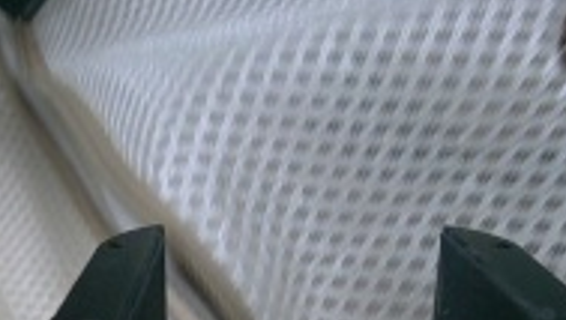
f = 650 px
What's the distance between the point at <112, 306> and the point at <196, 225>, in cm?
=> 9.5 centimetres
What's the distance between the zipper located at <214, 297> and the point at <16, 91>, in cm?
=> 10.7 centimetres
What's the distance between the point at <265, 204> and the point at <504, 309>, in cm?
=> 9.3 centimetres
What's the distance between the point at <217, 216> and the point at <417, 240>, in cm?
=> 5.1 centimetres
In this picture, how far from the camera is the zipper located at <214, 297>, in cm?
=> 16.6 centimetres
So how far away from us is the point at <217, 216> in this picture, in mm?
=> 169 millimetres
